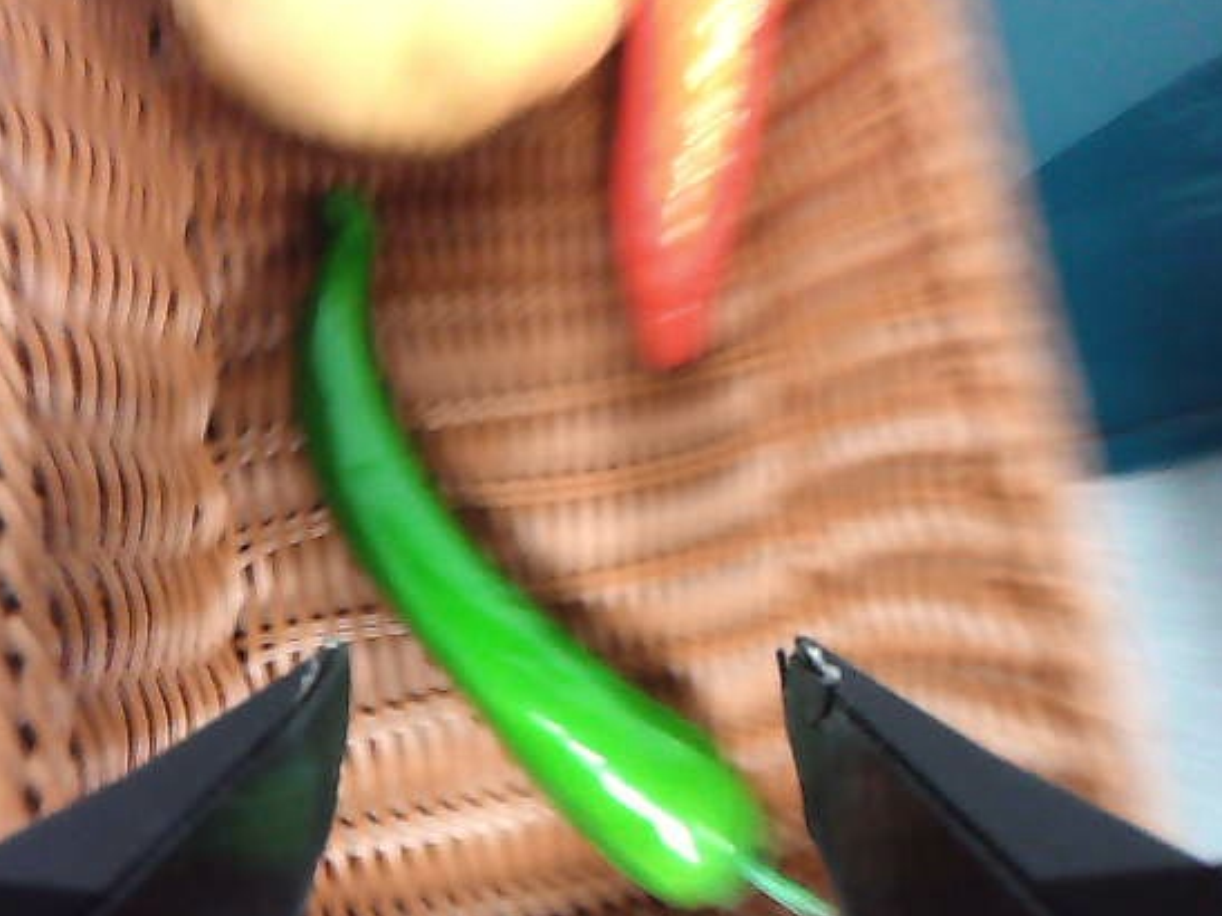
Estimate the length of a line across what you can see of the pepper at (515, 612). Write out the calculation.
True span: about 14.4 cm
Opposite edges: (311, 307), (711, 905)
Span in pixels = sqrt((711 - 311)^2 + (905 - 307)^2) = 719 px
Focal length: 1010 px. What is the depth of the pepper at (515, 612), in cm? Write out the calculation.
Depth = focal length * true span / span in pixels = 1010 * 14.4 / 719 = 20.2 cm
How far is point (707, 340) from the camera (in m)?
0.238
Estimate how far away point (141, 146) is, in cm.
20.6
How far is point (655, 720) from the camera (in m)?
0.197
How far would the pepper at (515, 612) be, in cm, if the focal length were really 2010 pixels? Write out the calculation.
Depth = focal length * true span / span in pixels = 2010 * 14.4 / 719 = 40.3 cm
